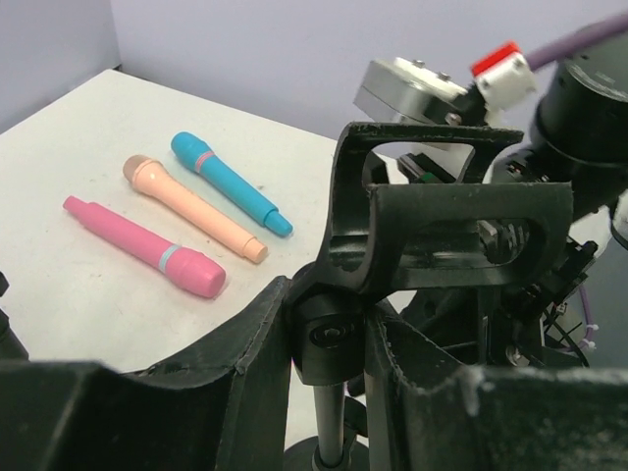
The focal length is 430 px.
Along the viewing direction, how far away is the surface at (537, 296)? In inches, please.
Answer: 19.3 in
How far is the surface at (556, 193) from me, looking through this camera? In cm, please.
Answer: 8.7 cm
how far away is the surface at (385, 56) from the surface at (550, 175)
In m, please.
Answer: 0.529 m
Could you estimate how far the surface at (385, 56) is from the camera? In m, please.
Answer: 0.692 m
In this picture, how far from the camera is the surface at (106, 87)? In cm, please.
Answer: 77.7 cm
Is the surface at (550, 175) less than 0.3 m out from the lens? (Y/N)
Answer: Y
